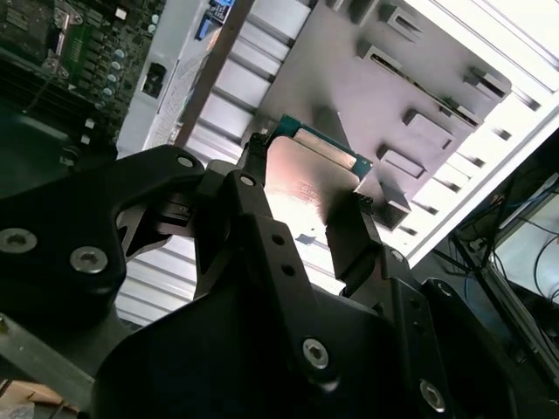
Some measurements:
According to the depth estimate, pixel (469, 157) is 40.9 cm from the camera.
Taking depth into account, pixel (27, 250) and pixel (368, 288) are 9.1 cm apart.
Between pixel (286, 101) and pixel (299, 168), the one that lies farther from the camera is pixel (286, 101).
